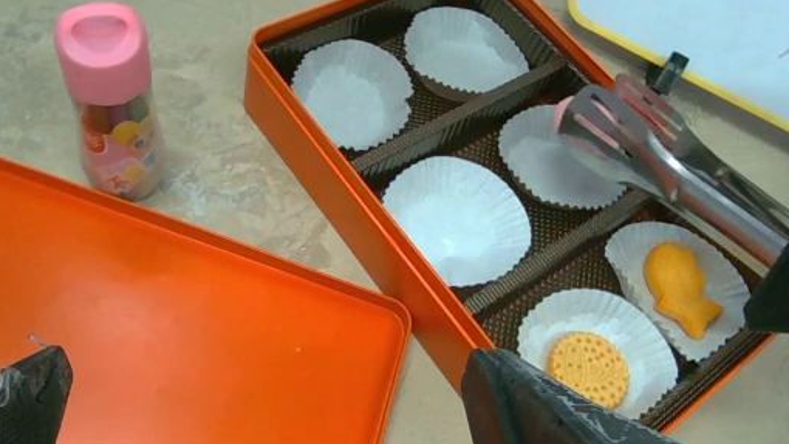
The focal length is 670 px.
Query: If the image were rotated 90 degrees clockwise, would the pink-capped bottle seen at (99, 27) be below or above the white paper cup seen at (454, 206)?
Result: Above
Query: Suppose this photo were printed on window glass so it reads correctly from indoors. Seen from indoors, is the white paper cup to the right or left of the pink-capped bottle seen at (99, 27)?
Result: Right
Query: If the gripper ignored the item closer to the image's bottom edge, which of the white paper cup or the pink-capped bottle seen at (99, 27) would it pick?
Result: The pink-capped bottle
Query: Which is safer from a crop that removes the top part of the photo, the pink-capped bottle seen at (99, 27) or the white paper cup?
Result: The white paper cup
